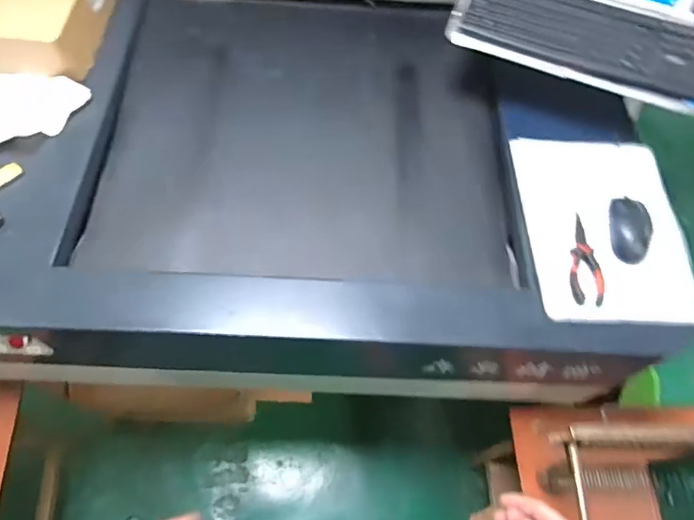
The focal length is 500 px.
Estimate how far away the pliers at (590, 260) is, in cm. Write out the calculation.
Edges: (578, 214), (578, 304)
Physical size parallel to the image plane: about 12.9 cm
Size in pixels = 304 - 214 = 90 px
Distance = focal length * physical size / size in pixels = 500 * 12.9 / 90 = 71.7 cm
